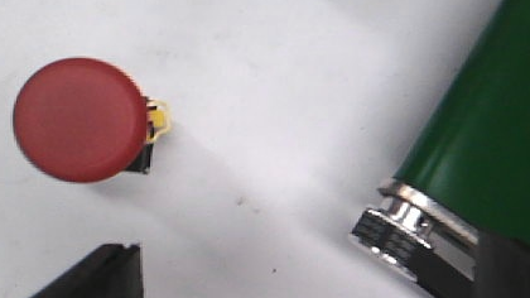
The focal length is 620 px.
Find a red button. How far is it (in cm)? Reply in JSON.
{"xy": [78, 110], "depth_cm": 18.5}
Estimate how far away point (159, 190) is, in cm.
26.1
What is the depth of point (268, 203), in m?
0.27
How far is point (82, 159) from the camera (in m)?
0.18
